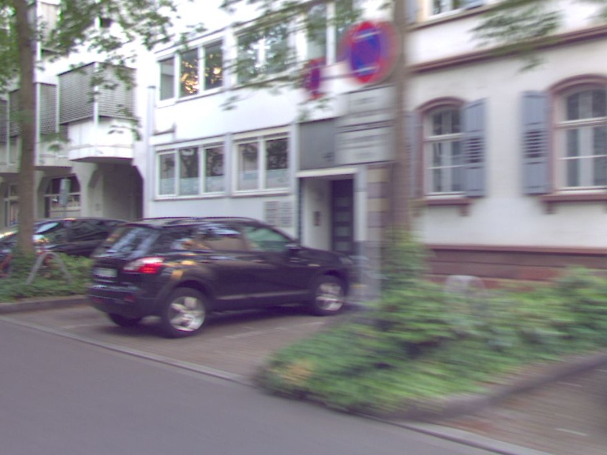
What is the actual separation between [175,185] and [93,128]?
3579mm

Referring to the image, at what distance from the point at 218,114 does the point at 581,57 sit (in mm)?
10891

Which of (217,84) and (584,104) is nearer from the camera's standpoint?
(584,104)

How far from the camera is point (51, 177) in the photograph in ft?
91.9

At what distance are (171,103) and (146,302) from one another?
43.2ft

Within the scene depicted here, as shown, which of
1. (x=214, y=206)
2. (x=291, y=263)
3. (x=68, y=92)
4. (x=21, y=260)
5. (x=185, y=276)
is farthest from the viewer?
(x=68, y=92)

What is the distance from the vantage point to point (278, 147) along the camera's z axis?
65.5 ft

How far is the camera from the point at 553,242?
36.8 feet

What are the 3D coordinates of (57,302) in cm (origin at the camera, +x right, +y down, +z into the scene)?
(-436, 130, 1302)

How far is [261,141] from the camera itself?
17810mm

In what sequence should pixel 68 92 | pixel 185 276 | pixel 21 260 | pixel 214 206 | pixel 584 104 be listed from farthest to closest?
1. pixel 68 92
2. pixel 214 206
3. pixel 21 260
4. pixel 584 104
5. pixel 185 276

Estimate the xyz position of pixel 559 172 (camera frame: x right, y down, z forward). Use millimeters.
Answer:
(4436, -933, 11239)

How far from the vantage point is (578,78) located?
10826 mm

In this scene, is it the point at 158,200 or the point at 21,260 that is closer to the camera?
the point at 21,260

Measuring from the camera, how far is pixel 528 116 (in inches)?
453

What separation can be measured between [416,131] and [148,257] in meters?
6.46

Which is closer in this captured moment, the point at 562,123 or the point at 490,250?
the point at 562,123

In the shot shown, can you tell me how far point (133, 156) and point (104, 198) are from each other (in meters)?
3.13

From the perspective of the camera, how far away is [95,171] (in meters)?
25.1

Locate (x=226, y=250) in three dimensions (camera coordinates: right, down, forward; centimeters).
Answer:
(-107, 31, 998)

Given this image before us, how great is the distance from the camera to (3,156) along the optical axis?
29.8m

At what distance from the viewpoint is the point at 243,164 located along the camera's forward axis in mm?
19008

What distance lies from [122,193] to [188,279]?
17032 millimetres
